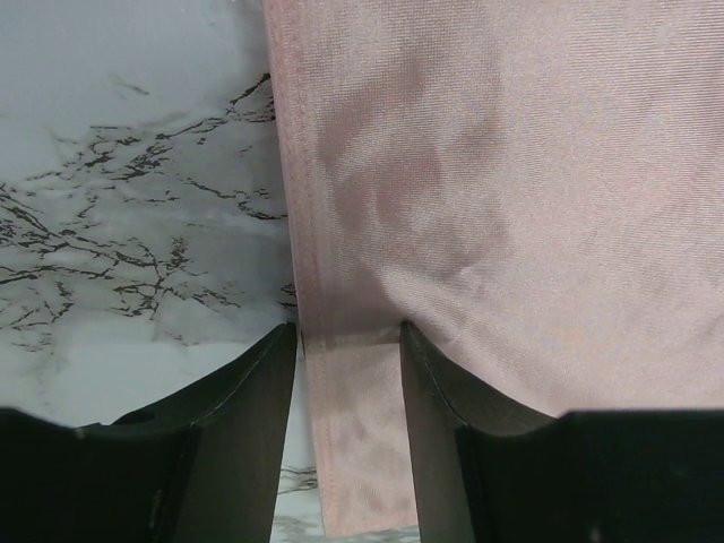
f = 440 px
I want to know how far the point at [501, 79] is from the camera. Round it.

11 centimetres

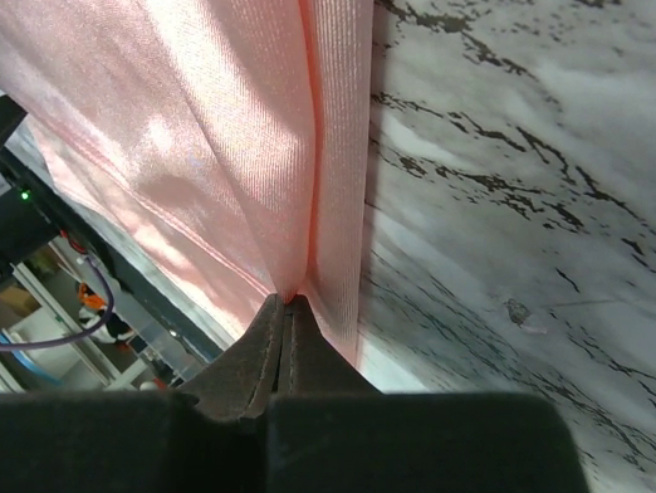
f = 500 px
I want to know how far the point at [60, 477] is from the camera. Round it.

3 centimetres

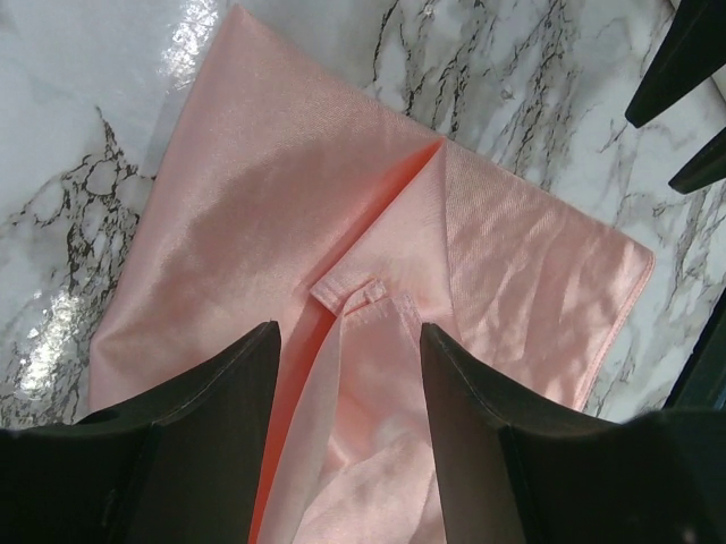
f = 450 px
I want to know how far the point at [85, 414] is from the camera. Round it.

17 centimetres

